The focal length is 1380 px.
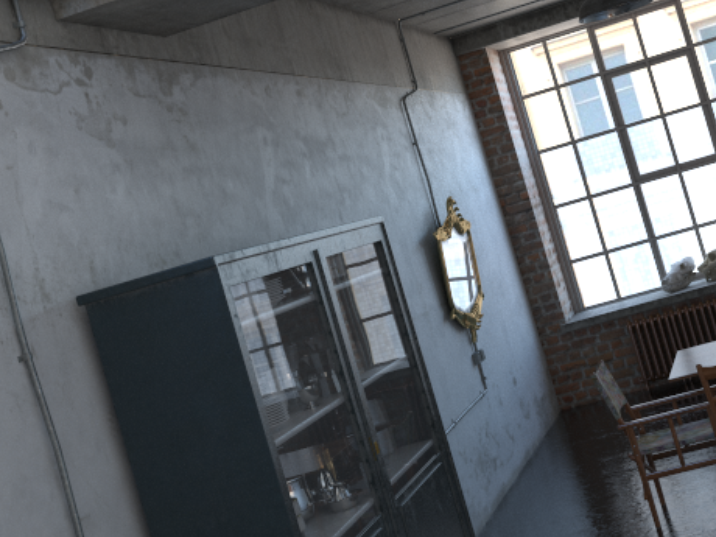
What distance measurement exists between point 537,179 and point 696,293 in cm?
213

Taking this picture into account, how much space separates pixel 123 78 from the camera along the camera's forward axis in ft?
20.5

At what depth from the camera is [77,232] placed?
18.0 feet

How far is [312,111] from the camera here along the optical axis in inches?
344

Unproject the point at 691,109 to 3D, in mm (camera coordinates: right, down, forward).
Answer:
(3429, -1626, 13905)

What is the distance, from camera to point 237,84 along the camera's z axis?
24.9ft

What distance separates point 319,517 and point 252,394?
68 cm

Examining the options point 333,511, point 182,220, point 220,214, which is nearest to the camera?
point 333,511

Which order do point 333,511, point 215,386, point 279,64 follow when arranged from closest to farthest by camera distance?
1. point 215,386
2. point 333,511
3. point 279,64

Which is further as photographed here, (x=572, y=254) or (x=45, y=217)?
(x=572, y=254)

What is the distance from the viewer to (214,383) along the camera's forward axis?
5160 mm

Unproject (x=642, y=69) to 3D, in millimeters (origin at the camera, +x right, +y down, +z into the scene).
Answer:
(2935, -2057, 14010)

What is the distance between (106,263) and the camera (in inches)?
222

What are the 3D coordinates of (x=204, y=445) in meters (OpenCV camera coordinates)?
(-0.56, 0.65, 5.19)

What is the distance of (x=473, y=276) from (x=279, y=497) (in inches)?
256

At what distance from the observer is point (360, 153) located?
951 cm

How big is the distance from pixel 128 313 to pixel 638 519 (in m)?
4.65

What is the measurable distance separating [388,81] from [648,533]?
4188mm

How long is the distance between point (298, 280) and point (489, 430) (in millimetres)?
5168

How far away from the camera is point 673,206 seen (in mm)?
14059

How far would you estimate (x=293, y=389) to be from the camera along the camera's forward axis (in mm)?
5599

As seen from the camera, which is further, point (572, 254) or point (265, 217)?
point (572, 254)

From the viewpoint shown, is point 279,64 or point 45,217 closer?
point 45,217
